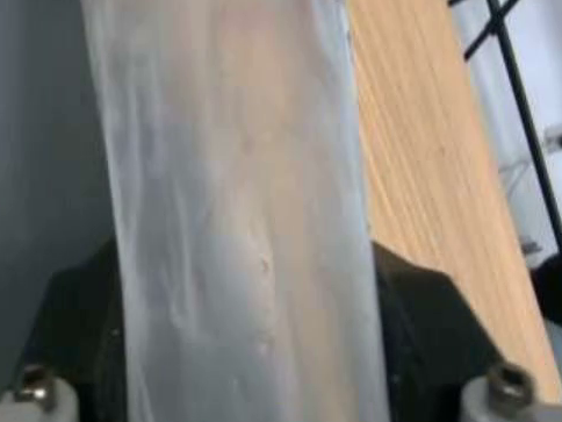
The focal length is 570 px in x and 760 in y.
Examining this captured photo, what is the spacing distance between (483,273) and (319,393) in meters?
0.259

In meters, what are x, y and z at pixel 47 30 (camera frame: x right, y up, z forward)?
(-0.054, 0.031, 0.124)

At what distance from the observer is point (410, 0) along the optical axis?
315mm

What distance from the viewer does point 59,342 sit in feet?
0.290

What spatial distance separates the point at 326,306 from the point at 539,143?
255.5 centimetres

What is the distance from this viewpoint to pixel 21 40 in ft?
0.387

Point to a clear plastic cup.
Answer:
[239,231]

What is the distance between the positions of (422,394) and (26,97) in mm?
91

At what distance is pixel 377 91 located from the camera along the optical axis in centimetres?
26.3

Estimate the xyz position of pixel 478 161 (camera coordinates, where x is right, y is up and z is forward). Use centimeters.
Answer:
(11.6, 2.2, 35.9)

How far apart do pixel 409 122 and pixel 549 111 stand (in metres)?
2.322

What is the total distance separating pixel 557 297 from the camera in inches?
57.00

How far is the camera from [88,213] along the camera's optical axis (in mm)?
125

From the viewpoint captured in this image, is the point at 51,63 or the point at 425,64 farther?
the point at 425,64

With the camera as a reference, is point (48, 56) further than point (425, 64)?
No

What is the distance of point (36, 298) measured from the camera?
0.364ft

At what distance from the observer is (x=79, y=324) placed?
9.3cm
